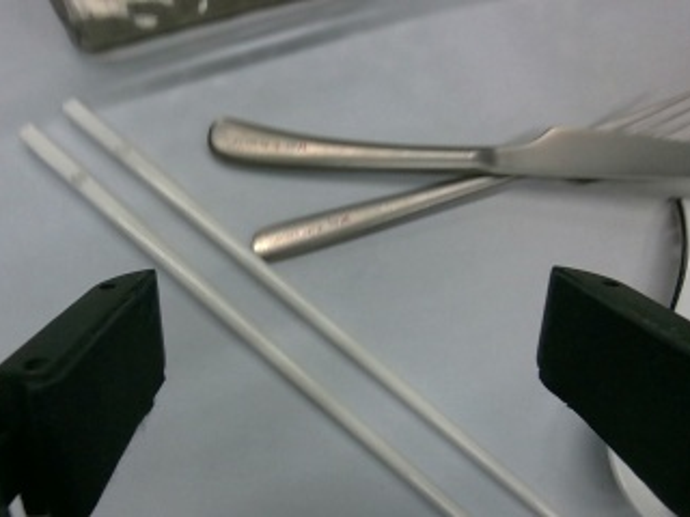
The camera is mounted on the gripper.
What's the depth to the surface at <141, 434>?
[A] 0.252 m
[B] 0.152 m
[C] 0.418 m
[B] 0.152 m
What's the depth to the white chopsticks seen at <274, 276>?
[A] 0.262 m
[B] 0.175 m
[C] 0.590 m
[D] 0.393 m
[B] 0.175 m
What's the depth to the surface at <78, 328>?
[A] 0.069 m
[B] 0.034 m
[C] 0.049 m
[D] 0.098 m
[A] 0.069 m
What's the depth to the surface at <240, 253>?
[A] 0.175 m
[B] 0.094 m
[A] 0.175 m
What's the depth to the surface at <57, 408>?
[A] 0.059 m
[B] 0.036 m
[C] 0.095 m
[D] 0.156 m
[A] 0.059 m
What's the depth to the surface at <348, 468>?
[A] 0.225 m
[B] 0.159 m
[B] 0.159 m
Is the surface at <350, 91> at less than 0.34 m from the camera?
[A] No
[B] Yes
[B] Yes
